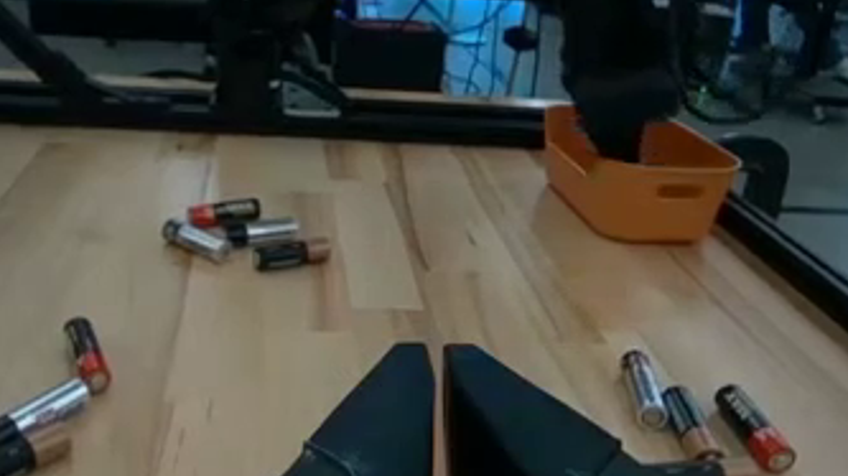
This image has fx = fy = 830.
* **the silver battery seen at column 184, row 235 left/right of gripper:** left
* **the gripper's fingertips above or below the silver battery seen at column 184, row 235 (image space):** below
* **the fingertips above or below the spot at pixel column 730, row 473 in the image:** above
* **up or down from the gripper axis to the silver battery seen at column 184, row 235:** down
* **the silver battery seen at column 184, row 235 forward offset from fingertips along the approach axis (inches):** 15.1
